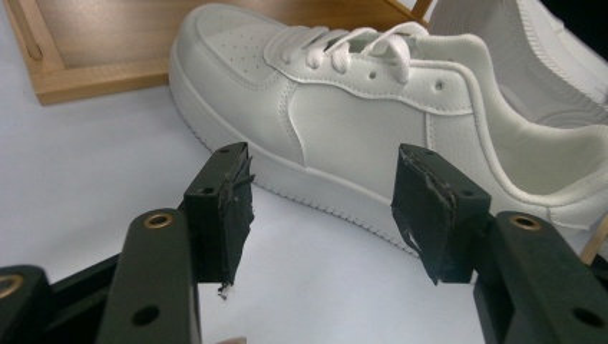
A string stretched from the surface at 567,66 to the three-tier wooden shelf at 92,43 would measure 37.2 centimeters.
When the surface at 459,185 and the three-tier wooden shelf at 92,43 are compared by distance to the camera, the closer is the surface at 459,185.
Along the camera's viewing axis, the surface at 15,182 is 16.1 centimeters out.
Between the surface at 157,254 and the surface at 393,125, the one more in the foreground is the surface at 157,254.
The distance from the camera to the surface at 567,66 is 24.6 centimeters.
The straight-line distance between the surface at 225,247 and the surface at 393,125 is 10.7 centimeters.
The actual distance between the surface at 15,182 and the surface at 459,185 is close to 20.7 centimeters.
